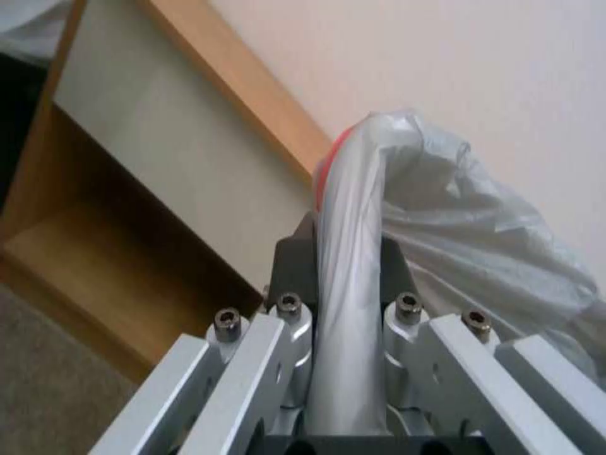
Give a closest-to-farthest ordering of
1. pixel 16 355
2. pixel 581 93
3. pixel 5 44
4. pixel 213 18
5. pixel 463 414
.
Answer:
pixel 463 414 < pixel 5 44 < pixel 16 355 < pixel 213 18 < pixel 581 93

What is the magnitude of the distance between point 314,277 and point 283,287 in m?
0.011

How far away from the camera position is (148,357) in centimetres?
52.2

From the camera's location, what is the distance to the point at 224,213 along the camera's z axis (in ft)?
1.399

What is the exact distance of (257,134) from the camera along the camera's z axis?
0.389 metres

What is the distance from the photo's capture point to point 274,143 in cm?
38.1

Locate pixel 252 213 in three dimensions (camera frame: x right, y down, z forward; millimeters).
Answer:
(-73, -14, 425)

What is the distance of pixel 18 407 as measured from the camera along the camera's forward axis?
0.423 meters

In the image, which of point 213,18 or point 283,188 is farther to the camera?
point 213,18

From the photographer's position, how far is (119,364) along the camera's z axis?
0.528m

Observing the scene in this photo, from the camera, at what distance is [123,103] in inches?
15.33

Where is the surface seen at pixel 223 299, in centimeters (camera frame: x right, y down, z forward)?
(-19.4, 12.7, 73.2)

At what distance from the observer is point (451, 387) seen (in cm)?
7.4

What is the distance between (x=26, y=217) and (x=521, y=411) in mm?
642

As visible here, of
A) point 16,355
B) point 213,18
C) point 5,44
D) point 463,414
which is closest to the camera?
point 463,414

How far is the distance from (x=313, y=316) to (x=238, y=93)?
322 mm

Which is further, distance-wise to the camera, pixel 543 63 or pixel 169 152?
pixel 543 63

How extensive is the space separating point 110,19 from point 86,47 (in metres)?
0.042

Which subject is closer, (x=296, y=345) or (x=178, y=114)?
(x=296, y=345)

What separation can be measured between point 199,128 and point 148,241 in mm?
370

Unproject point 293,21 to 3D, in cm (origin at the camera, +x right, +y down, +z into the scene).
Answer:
(-2.6, -32.6, 64.8)

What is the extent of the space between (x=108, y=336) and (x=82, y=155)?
9.26 inches

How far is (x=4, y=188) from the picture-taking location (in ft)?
1.511
